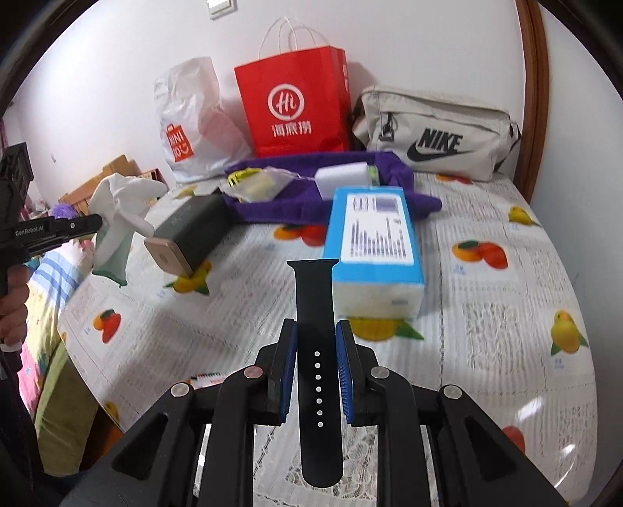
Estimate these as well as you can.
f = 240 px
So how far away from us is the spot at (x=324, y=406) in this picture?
100 mm.
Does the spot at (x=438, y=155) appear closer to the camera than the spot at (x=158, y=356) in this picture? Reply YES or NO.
NO.
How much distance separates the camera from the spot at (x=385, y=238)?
216 mm.
